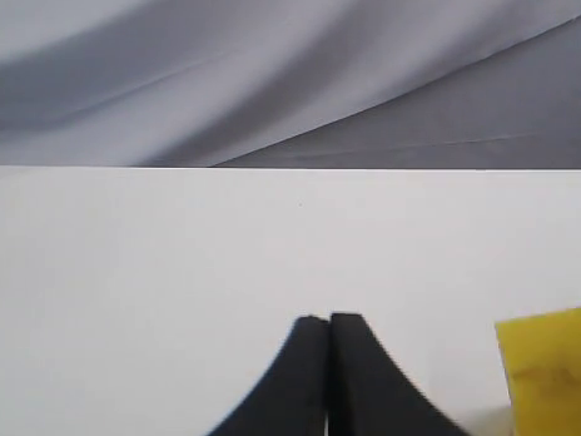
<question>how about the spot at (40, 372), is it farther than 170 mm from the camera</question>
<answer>Yes</answer>
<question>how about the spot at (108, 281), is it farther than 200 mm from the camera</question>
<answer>Yes</answer>
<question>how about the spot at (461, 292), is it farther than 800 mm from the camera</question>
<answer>No</answer>
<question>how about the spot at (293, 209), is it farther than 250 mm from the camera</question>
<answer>Yes</answer>
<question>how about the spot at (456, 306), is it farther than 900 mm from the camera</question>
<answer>No</answer>
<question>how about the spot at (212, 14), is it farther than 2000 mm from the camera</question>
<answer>No</answer>
